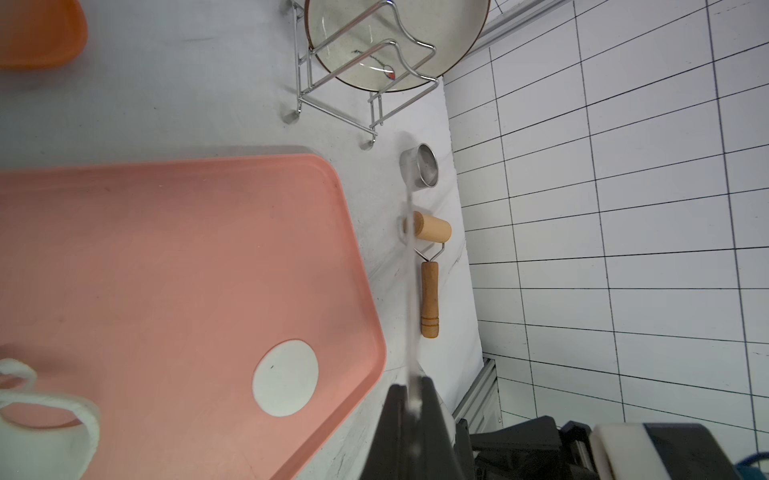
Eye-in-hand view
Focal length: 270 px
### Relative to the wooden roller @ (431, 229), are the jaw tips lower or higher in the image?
lower

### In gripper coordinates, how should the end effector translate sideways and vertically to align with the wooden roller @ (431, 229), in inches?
2.5 in to the right, 3.8 in down

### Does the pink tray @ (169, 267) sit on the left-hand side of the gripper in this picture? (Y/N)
Y

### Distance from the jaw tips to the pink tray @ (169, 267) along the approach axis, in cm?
10.8 cm

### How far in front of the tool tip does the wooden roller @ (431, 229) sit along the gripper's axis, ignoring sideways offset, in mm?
340 mm

